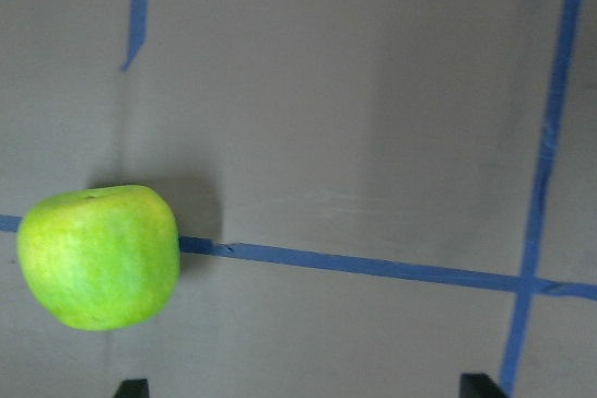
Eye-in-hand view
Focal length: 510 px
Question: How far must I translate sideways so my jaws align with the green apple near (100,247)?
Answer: Left 93 mm

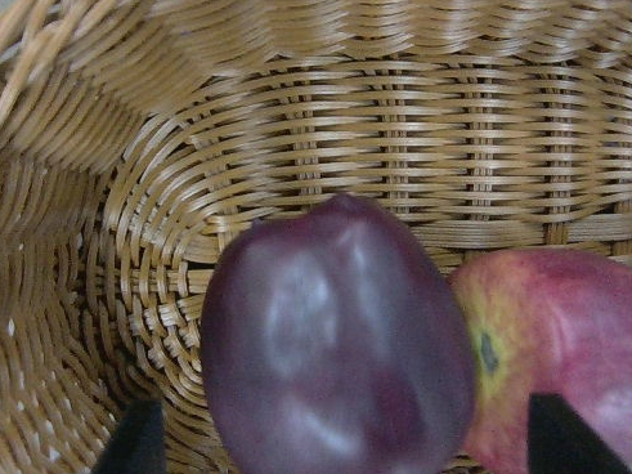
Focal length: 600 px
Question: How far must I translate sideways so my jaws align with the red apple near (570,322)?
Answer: Right 66 mm

